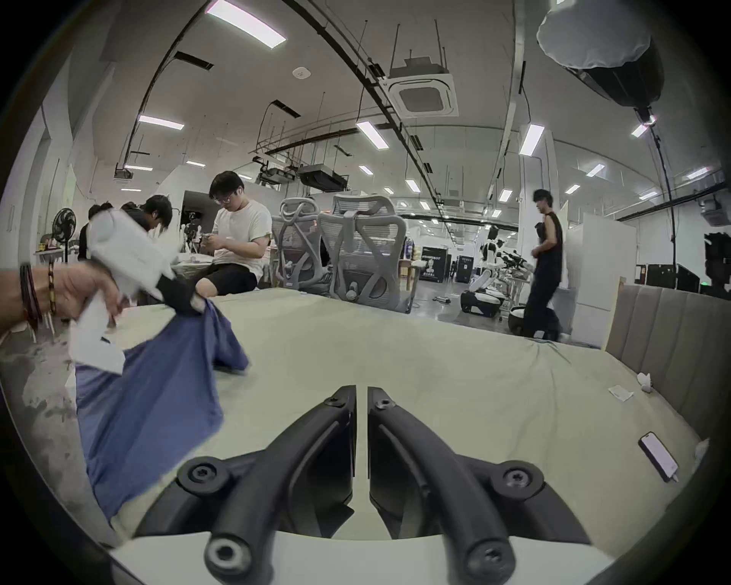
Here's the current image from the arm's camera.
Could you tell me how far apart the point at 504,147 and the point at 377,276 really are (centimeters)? 558 cm or so.
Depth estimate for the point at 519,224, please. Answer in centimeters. Its depth is about 456 cm.
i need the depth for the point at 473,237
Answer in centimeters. 629 cm, roughly.
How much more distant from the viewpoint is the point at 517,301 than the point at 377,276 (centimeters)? The point at 517,301 is 193 cm farther back.
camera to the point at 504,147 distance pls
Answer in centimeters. Roughly 388 cm from the viewpoint.
